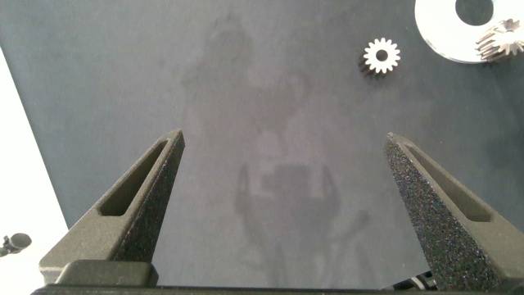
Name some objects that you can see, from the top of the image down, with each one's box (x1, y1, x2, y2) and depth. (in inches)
white ring: [415, 0, 524, 63], 13.1 in
small white gear: [477, 19, 524, 61], 11.7 in
small white gear: [360, 38, 400, 75], 12.9 in

